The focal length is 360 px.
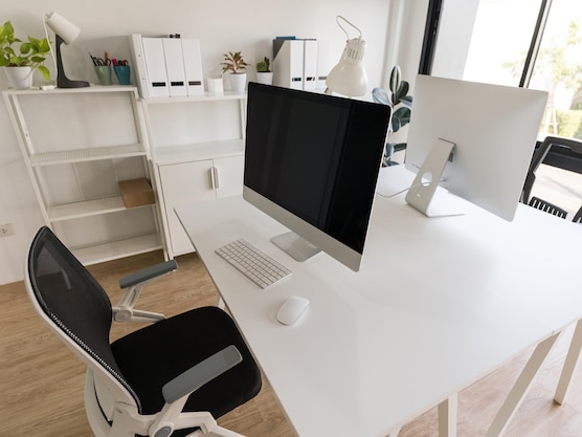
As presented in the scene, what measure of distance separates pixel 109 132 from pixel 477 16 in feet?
9.54

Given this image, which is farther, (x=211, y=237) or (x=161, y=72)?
(x=161, y=72)

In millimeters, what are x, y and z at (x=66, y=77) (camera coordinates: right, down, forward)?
(-1277, -803, 2045)

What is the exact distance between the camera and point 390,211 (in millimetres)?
1620

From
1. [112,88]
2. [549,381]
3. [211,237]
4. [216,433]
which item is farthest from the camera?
[112,88]

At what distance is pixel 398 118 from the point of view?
8.97ft

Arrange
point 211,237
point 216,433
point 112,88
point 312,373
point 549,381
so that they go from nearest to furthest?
1. point 312,373
2. point 216,433
3. point 211,237
4. point 549,381
5. point 112,88

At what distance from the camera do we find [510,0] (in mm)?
2517

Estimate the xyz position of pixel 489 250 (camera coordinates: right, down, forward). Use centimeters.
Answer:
(73, 12, 131)

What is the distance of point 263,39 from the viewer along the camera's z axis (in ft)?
8.35

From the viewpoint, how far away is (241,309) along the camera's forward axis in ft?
3.35

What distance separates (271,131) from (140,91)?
4.30 ft

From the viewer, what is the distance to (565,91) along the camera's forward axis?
225cm

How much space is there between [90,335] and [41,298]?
0.59ft

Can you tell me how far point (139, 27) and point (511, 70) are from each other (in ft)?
8.29

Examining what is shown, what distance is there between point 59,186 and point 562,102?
131 inches

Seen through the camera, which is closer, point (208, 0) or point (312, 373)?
point (312, 373)

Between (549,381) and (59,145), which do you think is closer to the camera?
(549,381)

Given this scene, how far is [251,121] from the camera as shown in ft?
4.43

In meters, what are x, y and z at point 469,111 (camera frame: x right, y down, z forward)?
(0.70, -0.42, 1.39)

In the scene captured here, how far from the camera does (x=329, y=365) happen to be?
846 millimetres

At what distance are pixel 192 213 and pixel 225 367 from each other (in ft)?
2.74

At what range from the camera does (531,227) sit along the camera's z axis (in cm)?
147
